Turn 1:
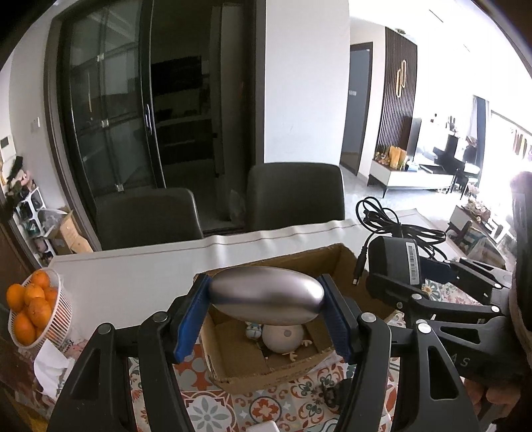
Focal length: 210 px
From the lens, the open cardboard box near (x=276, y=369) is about seventeen centimetres away.
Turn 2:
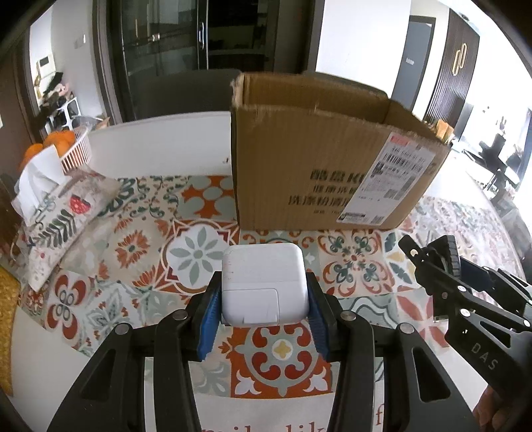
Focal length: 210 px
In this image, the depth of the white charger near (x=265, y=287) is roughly ten centimetres.
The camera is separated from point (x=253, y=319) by nine centimetres.
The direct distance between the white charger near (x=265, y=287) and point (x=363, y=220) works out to twenty centimetres.
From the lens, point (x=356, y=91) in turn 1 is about two hundred eighty-three centimetres away.
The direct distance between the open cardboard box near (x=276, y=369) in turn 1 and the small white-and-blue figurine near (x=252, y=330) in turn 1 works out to sixteen centimetres.
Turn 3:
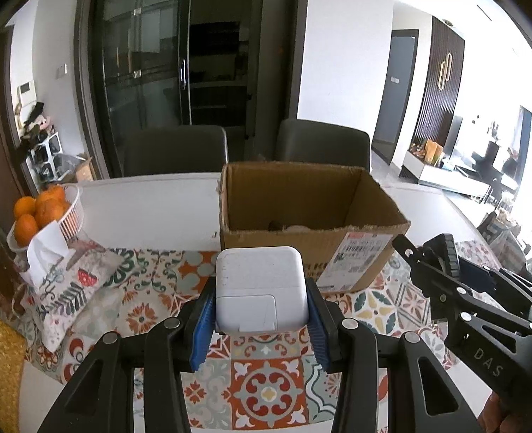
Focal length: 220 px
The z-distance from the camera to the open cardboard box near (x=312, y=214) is forty centimetres.
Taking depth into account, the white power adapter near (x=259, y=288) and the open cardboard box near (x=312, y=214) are thirty-two centimetres apart.
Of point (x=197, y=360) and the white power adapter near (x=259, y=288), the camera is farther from the white power adapter near (x=259, y=288).
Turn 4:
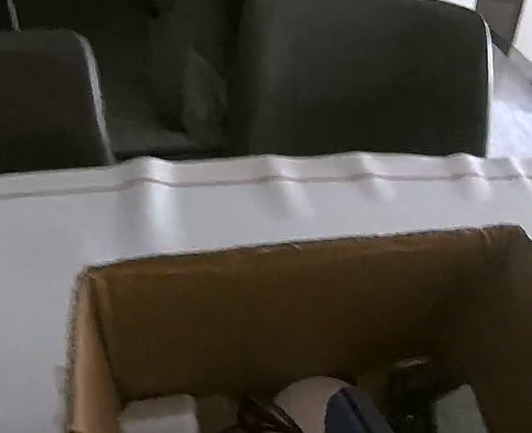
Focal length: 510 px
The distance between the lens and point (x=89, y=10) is two hundred fifty-seven centimetres.
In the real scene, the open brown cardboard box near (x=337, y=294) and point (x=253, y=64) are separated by forty-seven centimetres, point to point.
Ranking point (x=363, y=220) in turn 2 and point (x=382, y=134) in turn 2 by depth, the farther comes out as point (x=363, y=220) in turn 2.
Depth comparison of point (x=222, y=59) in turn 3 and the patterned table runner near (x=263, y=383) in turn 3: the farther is point (x=222, y=59) in turn 3.
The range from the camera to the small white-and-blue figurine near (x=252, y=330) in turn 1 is thirty-one centimetres.
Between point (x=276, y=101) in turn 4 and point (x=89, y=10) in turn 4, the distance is two hundred thirty-six centimetres.
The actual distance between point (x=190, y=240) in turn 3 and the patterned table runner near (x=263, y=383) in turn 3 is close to twenty-nine centimetres.
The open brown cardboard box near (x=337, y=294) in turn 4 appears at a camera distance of twenty-six centimetres.
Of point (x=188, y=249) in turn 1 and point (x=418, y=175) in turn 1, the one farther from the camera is point (x=418, y=175) in turn 1.
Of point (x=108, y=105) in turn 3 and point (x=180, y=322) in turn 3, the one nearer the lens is point (x=180, y=322) in turn 3.
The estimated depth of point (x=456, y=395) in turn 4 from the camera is thirty centimetres.
